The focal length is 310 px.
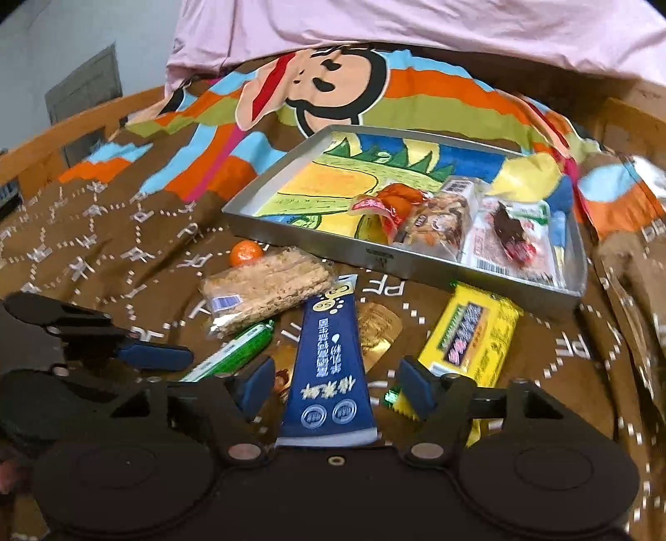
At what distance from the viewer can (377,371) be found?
184 mm

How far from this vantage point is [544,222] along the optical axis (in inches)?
10.49

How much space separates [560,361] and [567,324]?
4.9 cm

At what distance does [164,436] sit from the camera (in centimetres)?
5.4

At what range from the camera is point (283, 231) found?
0.282 metres

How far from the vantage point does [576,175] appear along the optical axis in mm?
313

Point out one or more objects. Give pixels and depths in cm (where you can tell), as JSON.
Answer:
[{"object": "blue packet", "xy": [331, 366]}, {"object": "gold packet", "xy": [376, 328], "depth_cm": 20.7}, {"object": "metal tin", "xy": [291, 239], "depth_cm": 28.4}, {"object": "rice-crisp pack", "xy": [266, 289], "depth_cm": 22.2}, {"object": "pink pillow", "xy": [375, 29], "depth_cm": 49.0}, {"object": "tangerine", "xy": [246, 252], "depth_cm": 27.2}]

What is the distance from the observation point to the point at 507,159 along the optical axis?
1.138ft

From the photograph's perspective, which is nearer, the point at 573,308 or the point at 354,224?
the point at 573,308

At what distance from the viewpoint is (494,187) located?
0.341 meters

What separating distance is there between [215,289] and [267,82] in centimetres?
50.1

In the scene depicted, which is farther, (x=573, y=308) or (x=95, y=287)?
(x=95, y=287)

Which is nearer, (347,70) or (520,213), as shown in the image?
(520,213)

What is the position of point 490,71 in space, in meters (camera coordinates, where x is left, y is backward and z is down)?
(-0.335, -0.497, -0.470)

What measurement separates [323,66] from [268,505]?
640 millimetres

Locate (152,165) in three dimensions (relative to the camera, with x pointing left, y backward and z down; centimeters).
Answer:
(29.6, -40.9, -19.4)

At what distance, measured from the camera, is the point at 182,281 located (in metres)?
0.251

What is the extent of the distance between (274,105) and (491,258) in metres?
0.427
